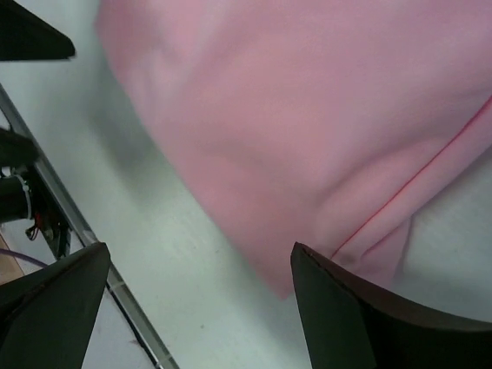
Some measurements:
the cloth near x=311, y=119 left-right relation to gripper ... Right
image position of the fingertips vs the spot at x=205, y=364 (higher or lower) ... Higher
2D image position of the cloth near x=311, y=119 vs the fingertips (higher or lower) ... Higher
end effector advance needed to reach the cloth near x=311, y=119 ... 4.5 cm
